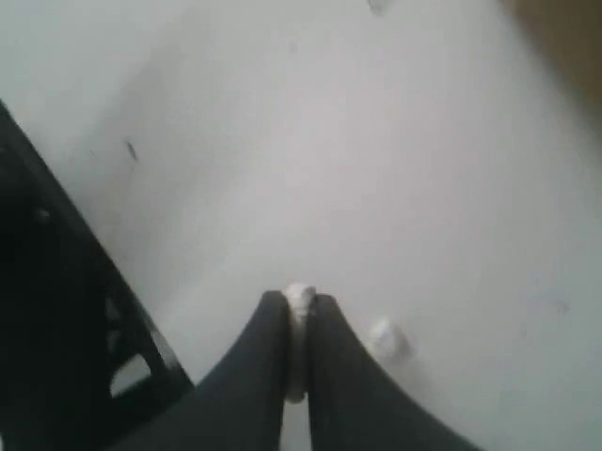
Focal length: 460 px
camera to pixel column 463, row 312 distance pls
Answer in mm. 297 mm.
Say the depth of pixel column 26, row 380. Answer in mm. 356 mm.
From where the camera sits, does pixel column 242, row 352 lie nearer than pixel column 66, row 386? Yes.
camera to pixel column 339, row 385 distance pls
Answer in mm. 77 mm.
